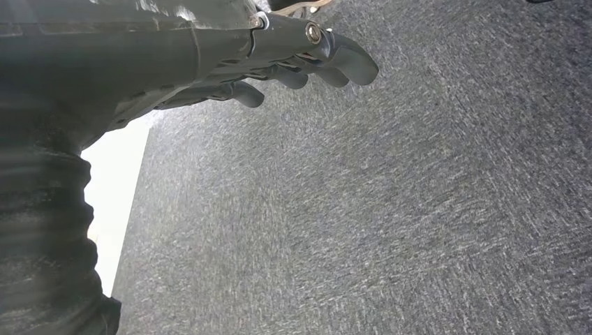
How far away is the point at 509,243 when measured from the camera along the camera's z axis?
0.500m

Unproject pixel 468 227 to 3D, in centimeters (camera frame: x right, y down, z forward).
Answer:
(31.2, 10.5, 54.7)

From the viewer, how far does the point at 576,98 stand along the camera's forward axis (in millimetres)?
492

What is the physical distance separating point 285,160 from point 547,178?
0.618 metres

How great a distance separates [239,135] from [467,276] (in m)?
0.846

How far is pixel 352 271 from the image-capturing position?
0.671 meters

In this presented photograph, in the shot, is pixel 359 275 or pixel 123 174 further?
pixel 123 174

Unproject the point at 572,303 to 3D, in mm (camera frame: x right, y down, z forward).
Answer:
(398, 193, 433)

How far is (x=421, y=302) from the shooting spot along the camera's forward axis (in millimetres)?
563

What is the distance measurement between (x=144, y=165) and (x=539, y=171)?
1696 millimetres

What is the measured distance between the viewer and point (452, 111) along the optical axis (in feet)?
2.038

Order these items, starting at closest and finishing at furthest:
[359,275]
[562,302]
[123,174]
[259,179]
[562,302] → [359,275] → [259,179] → [123,174]

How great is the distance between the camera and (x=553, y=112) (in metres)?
0.508

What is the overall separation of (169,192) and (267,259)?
2.375 feet

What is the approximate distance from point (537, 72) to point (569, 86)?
2.15 inches

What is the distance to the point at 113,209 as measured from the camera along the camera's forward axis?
1591mm

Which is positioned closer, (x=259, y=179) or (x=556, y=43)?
(x=556, y=43)

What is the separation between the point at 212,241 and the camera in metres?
1.037

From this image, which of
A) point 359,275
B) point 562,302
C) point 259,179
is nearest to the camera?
point 562,302

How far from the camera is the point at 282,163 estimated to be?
3.019ft

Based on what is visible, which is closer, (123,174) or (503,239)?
(503,239)

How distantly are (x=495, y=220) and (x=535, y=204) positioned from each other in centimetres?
6.5

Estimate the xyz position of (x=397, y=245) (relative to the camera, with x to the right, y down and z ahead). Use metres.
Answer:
(0.207, 0.156, 0.622)
